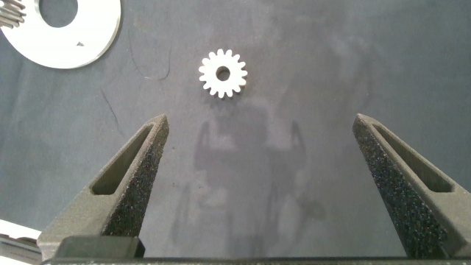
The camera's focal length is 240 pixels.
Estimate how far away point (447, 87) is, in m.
0.273
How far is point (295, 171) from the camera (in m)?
0.287
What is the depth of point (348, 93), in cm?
27.7
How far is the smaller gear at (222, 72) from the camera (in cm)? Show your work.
Actual size ≈ 4.7 cm
Endpoints: (213, 52), (232, 94)
Size in the image = sqrt((232 - 213)^2 + (94 - 52)^2) = 46 px
Distance from the camera = focal length * actual size / size in the image = 240 * 4.7 / 46 = 24.5 cm
